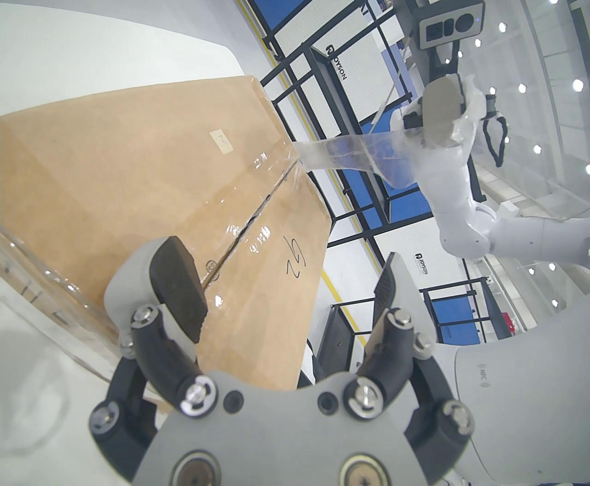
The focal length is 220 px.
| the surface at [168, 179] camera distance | 13.6 centimetres |
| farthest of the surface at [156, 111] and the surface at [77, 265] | the surface at [156, 111] |
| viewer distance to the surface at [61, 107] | 9.4 centimetres |
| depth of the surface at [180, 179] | 14.4 centimetres |
